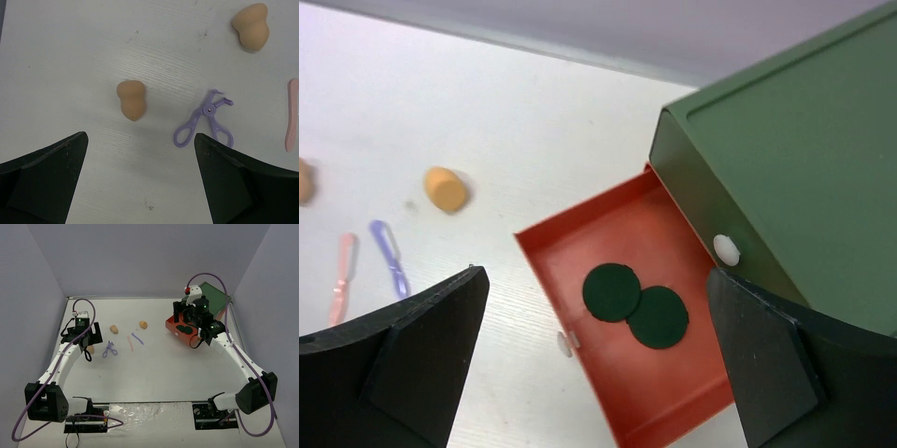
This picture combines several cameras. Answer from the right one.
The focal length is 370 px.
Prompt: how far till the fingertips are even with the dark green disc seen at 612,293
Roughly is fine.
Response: 9cm

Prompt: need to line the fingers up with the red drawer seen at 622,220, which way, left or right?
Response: right

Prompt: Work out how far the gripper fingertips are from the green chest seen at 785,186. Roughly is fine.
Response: 13cm

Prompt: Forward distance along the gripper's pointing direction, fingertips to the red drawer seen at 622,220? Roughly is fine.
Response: 15cm

